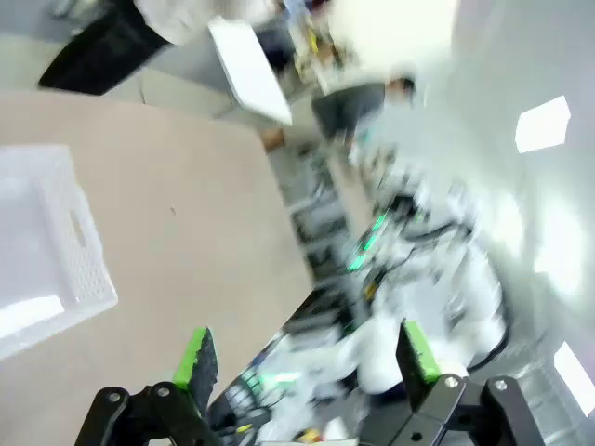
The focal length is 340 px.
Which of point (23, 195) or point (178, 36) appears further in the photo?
point (178, 36)

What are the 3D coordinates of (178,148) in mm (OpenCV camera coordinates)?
(-297, -219, 851)

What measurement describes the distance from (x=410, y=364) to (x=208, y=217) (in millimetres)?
818

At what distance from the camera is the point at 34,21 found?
1.009 meters

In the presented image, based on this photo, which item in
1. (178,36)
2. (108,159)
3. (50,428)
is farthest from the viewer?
(178,36)

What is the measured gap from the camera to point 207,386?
0.118 m

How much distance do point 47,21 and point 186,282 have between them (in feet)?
4.873

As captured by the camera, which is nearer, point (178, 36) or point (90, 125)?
point (90, 125)

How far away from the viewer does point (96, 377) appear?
385 millimetres

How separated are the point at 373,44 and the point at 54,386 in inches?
159.39

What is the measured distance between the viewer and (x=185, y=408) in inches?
3.39

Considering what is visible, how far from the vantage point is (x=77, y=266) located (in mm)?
428

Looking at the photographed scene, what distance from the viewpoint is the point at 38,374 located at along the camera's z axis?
298mm

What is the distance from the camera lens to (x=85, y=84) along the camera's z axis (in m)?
0.924

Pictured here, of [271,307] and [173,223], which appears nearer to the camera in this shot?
[173,223]

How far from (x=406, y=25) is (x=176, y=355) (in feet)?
12.883

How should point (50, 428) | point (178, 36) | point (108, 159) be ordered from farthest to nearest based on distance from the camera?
point (178, 36) → point (108, 159) → point (50, 428)

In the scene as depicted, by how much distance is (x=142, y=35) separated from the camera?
801mm

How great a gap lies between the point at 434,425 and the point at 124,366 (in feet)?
1.619

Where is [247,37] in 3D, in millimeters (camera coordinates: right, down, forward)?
(-182, -830, 1284)

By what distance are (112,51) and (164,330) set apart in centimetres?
83.7

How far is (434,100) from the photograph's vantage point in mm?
3875

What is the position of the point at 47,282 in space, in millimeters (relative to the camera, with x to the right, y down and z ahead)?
(-319, 69, 360)
